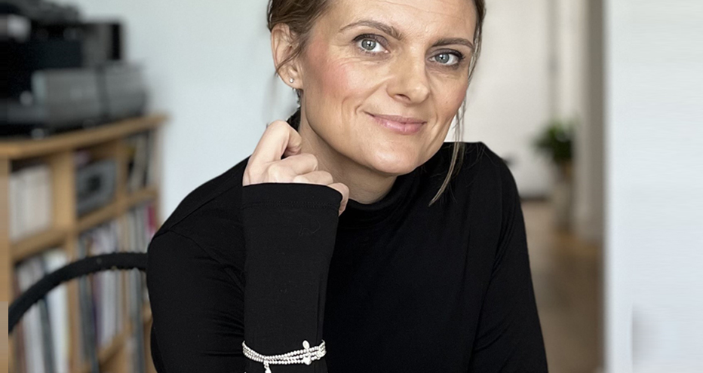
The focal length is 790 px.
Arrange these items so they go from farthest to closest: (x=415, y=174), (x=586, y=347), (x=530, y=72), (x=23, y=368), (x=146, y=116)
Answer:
(x=530, y=72) → (x=586, y=347) → (x=146, y=116) → (x=23, y=368) → (x=415, y=174)

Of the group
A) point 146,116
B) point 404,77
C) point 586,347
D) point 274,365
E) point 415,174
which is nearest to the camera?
point 274,365

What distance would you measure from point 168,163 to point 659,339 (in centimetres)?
219

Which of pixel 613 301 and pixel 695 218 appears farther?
pixel 613 301

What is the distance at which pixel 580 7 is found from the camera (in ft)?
20.0

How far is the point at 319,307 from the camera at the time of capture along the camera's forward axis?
708 mm

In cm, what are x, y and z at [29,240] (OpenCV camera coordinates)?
(-72, 12, 181)

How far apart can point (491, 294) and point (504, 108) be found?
19.2 ft

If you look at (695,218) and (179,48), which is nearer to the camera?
(695,218)

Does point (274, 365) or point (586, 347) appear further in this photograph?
point (586, 347)

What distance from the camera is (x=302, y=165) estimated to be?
2.49 feet

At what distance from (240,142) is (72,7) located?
64 cm

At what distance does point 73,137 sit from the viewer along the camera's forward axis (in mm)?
1923

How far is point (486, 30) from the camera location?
6.03 meters

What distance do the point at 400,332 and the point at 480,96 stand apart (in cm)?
580

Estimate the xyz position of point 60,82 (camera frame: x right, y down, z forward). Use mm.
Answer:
(-692, -249, 1921)

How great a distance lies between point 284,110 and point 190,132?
12.3 inches

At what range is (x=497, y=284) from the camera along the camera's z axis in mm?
985

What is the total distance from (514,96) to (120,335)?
4.88 m

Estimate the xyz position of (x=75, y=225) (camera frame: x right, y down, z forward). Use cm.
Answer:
(-69, 10, 203)

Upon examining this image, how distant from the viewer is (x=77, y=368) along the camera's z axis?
2.05 m

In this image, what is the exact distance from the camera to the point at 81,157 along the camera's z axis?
2.25 m

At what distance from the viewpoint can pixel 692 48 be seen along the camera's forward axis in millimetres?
791
